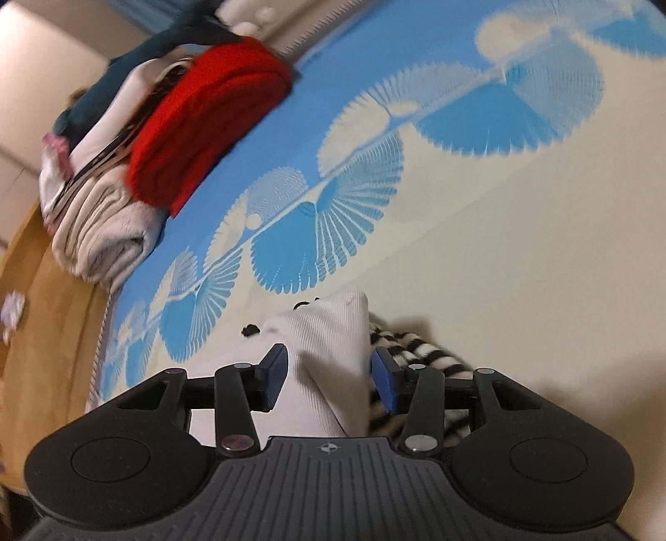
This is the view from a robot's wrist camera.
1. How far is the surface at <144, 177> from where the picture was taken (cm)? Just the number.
76.5
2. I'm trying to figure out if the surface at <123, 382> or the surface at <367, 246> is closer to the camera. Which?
surface at <367, 246>
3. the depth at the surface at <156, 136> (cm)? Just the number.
67.8
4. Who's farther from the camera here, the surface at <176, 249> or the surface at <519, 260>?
surface at <176, 249>
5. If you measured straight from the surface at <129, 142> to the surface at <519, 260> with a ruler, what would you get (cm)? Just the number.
106.9
